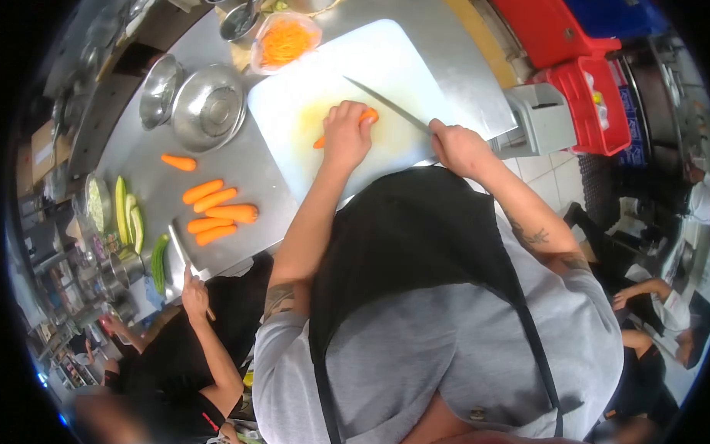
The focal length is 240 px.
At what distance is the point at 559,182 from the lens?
1162mm

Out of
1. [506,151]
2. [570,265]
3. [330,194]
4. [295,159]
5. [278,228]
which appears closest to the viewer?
[570,265]

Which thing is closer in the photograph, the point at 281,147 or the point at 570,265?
the point at 570,265

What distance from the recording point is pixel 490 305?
6.71 inches

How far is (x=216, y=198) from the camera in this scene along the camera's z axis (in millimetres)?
544

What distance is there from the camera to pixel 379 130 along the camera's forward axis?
1.547 feet

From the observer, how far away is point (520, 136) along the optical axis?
3.734 ft

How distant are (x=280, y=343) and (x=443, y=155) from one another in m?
0.37

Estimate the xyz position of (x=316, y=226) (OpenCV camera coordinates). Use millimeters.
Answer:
(-62, 7, 378)

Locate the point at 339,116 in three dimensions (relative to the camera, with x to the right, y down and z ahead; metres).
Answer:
(-0.030, -0.192, 0.401)

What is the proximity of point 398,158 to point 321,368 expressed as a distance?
1.401 ft

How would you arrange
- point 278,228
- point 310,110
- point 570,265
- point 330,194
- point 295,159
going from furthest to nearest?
point 278,228 → point 295,159 → point 310,110 → point 330,194 → point 570,265

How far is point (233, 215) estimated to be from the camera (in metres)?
0.54

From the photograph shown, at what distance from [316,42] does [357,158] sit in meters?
0.30

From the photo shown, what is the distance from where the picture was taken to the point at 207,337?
0.51m

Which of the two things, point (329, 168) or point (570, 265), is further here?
point (329, 168)

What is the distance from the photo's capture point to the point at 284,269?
1.163ft

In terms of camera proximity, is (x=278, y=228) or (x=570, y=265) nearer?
(x=570, y=265)

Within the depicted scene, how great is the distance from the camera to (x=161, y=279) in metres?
0.62

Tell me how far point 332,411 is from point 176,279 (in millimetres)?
798

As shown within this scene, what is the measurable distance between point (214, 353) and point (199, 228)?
1.147 ft

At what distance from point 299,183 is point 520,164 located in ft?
4.49

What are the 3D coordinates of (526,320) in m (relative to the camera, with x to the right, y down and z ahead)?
(0.144, 0.084, 0.148)
